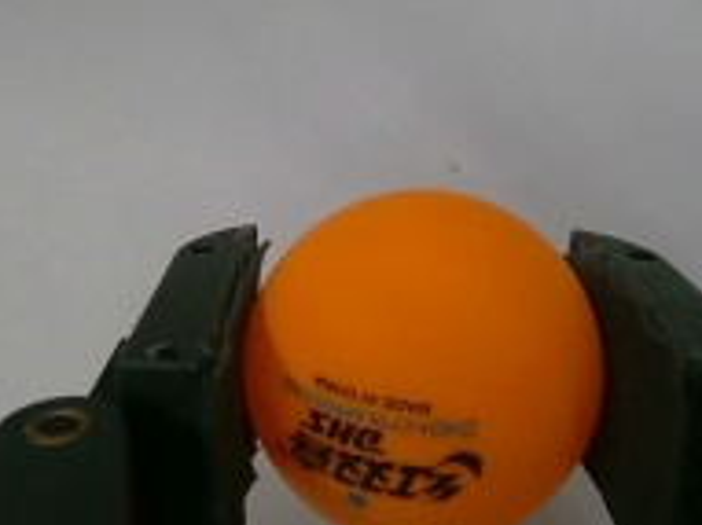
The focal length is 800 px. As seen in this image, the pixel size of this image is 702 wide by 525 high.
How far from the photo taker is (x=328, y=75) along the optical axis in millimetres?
170

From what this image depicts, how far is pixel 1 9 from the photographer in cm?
18.7

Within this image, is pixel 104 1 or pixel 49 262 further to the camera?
pixel 104 1

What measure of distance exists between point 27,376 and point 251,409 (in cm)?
8.6

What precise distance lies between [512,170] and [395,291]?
9.2 centimetres

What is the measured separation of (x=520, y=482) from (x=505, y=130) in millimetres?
102

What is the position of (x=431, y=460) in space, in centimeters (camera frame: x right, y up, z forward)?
(0.7, -1.7, 6.8)

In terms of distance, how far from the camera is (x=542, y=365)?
0.229ft

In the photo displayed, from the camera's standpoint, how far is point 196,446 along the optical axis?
0.208 ft

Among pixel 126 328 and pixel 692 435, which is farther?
pixel 126 328

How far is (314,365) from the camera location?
70 mm

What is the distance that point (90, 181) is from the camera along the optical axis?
0.163 meters

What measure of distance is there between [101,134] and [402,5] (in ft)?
0.236

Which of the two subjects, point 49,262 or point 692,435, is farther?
point 49,262

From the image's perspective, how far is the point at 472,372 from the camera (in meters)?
0.068

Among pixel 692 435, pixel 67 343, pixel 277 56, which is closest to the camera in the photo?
pixel 692 435

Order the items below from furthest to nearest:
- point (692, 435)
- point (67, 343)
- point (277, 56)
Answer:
point (277, 56)
point (67, 343)
point (692, 435)

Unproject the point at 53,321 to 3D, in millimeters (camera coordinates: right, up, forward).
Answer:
(-56, -11, 149)

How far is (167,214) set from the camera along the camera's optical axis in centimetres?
15.8

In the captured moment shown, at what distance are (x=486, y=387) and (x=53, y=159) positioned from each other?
0.418 feet

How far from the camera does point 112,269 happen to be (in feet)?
0.502

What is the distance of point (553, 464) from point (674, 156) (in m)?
0.101

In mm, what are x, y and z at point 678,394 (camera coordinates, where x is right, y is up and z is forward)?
(26, -10, 64)
